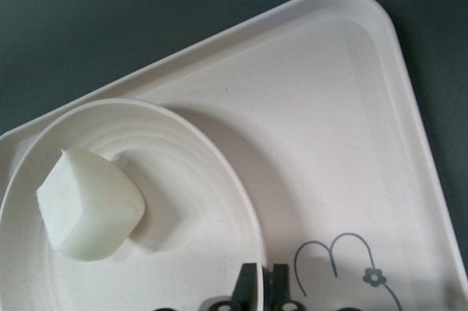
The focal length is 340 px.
the bun width across: 5.2cm
the tray at (347, 134) to the plate at (190, 221) dist: 10.1cm
far object the bun vs the plate: the plate
